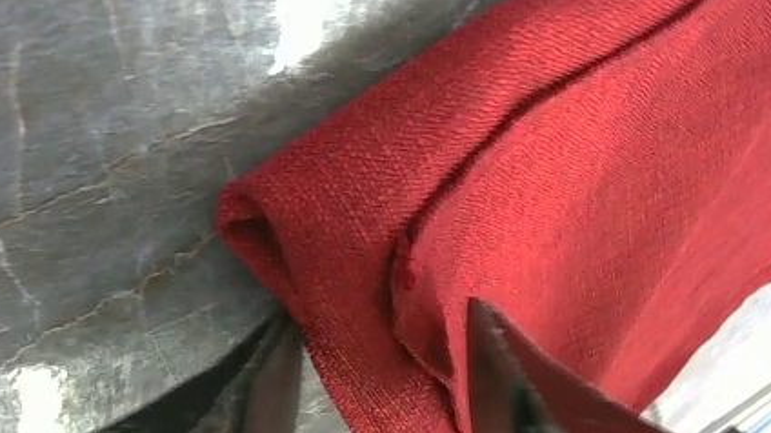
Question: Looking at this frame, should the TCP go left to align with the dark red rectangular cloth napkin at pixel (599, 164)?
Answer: no

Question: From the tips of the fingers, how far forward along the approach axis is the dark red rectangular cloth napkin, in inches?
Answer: 1.9 inches along the approach axis.

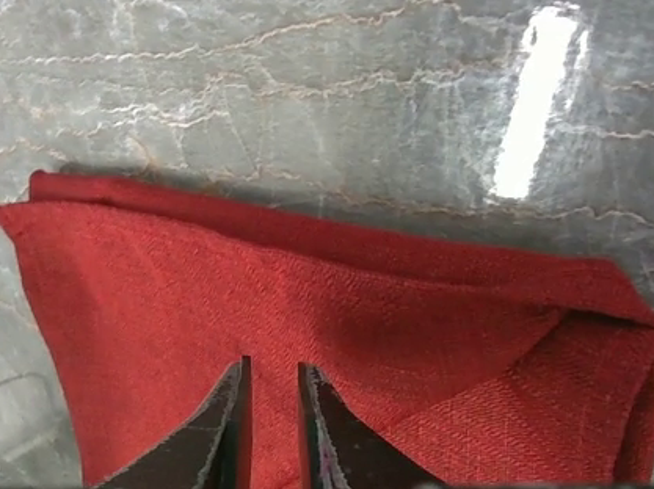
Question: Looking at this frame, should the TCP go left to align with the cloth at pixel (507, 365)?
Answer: no

